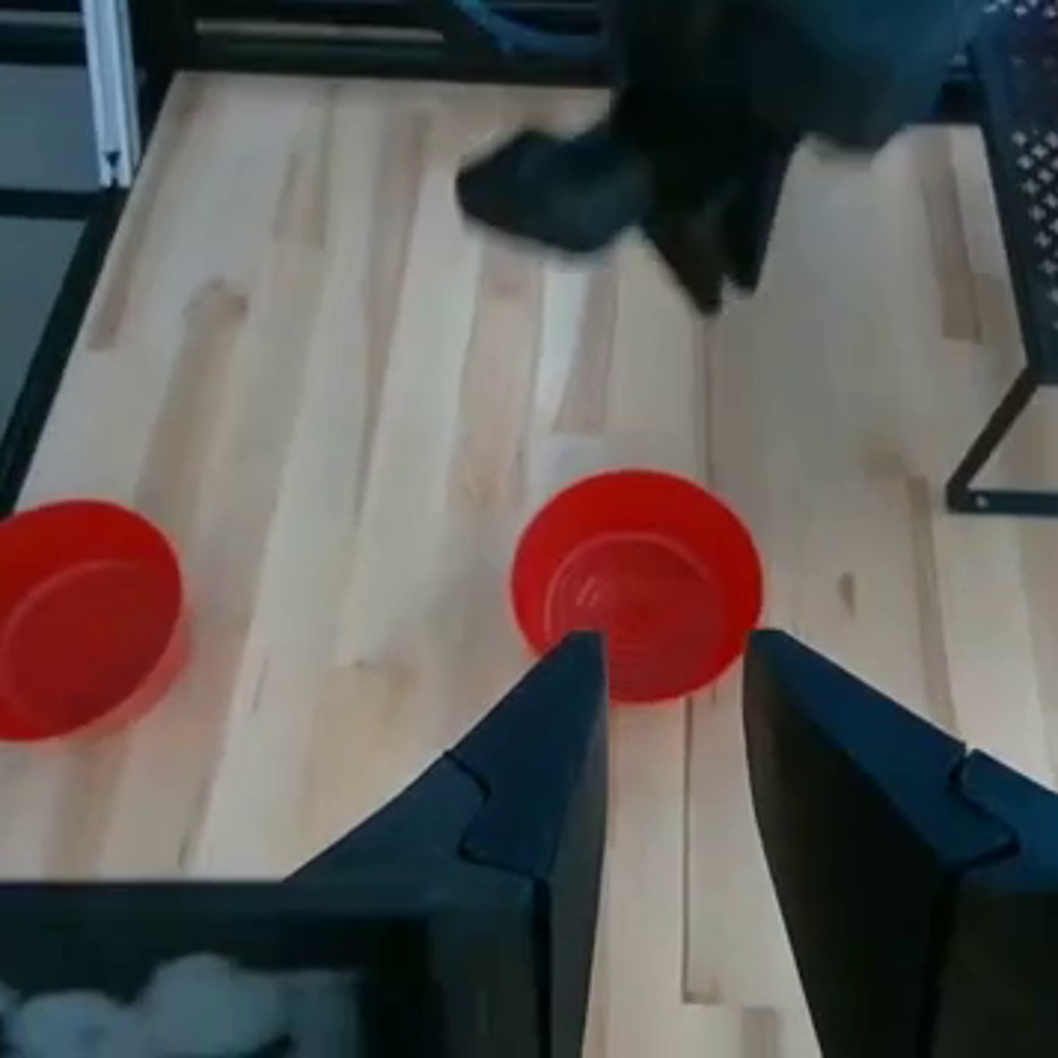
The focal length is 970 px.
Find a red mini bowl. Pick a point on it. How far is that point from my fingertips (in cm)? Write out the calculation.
Where the fingertips would meet: pixel (697, 681), depth ~ 10.9 cm
Red mini bowl: pixel (52, 637), depth ~ 47.9 cm
Ahead = object depth - fingertip depth = 47.9 - 10.9 = 37.0 cm
Right of the fingertips ~ -28.5 cm
Down from the fingertips ~ 4.2 cm
Total distance = sqrt(ahead**2 + right**2 + down**2) = sqrt(37.0**2 + (-28.5)**2 + 4.2**2) = 46.9 cm
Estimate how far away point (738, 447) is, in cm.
54.2
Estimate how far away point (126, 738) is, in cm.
46.1
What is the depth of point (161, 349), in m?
0.564
